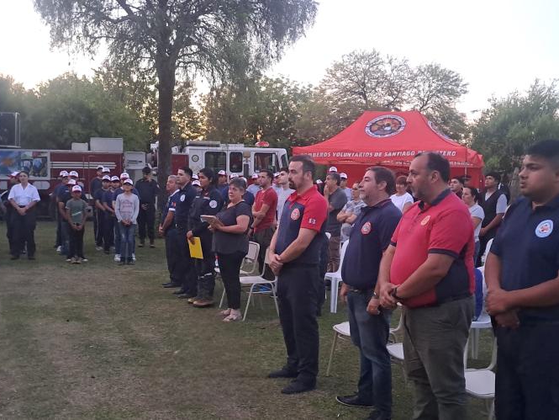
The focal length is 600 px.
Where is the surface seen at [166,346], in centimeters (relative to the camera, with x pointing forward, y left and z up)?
(646, 121, -147)

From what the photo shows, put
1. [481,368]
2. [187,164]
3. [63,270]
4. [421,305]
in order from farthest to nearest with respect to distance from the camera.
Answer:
[187,164] > [63,270] > [481,368] > [421,305]

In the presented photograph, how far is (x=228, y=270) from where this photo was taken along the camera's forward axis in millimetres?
7323

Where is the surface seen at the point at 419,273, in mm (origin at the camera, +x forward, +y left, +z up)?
(3337, -765, -349)

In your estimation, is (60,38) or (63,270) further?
(60,38)

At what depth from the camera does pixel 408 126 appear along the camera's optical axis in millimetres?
16599

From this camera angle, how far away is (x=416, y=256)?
137 inches

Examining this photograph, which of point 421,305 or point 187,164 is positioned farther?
point 187,164

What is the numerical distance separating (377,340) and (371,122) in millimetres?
13579

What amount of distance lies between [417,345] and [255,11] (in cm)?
1586

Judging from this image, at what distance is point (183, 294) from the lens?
29.7 feet

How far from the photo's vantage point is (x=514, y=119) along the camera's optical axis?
120ft

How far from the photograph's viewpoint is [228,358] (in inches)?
240

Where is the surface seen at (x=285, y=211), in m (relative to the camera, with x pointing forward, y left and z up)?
(5.26, -0.05, -0.01)

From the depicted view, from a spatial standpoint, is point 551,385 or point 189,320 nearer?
point 551,385

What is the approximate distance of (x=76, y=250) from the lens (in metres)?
12.0

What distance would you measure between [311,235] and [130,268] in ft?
24.5

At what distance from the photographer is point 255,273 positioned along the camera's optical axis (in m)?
8.77

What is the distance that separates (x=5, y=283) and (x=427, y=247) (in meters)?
8.33

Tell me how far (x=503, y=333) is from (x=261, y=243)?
18.5 ft

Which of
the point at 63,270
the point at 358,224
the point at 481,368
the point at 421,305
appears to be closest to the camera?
the point at 421,305

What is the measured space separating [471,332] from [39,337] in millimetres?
4624

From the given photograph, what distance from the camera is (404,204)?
28.5ft
